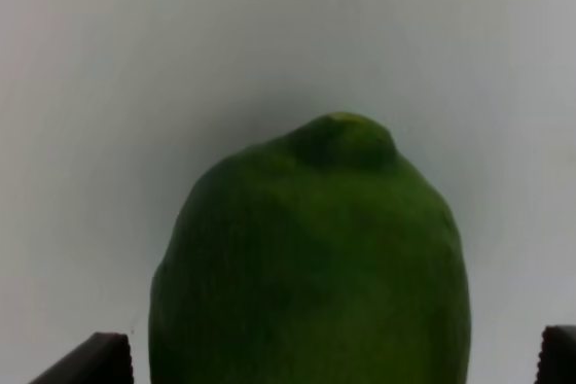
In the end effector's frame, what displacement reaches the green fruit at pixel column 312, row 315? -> Left: 4 mm / up: 24 mm / back: 23 mm.
